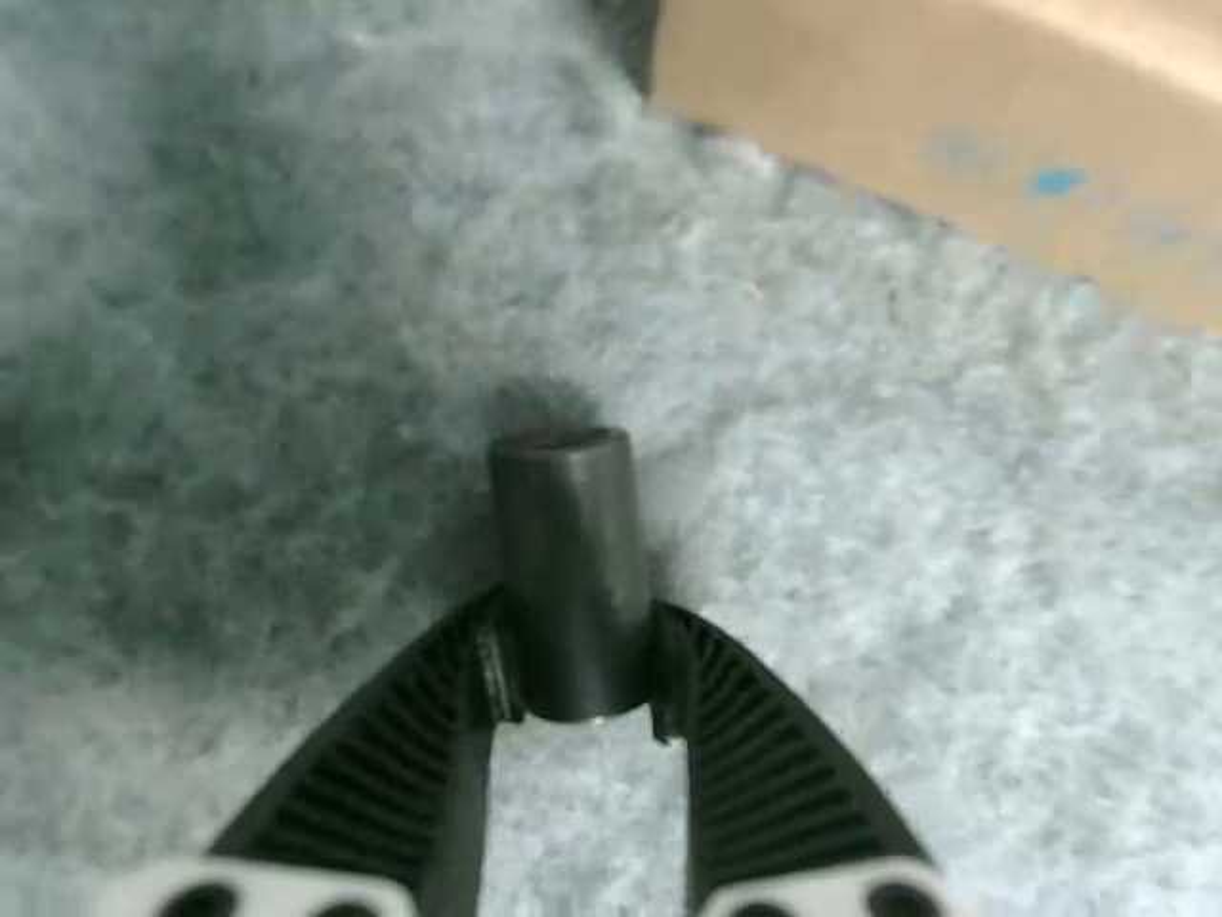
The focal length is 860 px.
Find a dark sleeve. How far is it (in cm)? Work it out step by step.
Position in the image: (562, 547)
Edge pixels: (508, 583), (646, 562)
Apparent size = √((646 − 508)² + (583 − 562)²) = 140 px
True size ≈ 1.8 cm
Depth = focal length × true size ÷ apparent size = 860 × 1.8 ÷ 140 = 11.1 cm
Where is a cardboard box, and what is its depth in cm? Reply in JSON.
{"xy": [955, 134], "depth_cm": 9.6}
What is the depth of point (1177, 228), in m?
0.10
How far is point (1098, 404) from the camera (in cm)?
12.5
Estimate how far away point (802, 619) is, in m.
0.12
